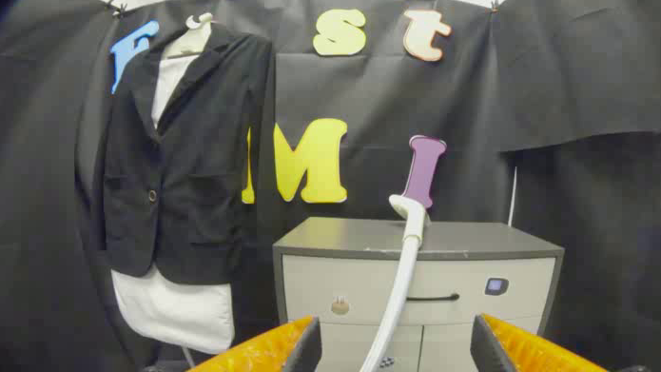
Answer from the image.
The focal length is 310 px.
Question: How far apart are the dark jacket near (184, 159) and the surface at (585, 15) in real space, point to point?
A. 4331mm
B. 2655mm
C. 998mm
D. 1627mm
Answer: C. 998mm

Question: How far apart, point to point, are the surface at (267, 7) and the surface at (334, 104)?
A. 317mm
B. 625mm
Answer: B. 625mm

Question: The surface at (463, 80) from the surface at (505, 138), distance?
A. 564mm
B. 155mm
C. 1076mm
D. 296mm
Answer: D. 296mm

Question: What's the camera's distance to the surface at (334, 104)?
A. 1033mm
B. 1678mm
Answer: A. 1033mm

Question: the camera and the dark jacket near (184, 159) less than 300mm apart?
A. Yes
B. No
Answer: B. No

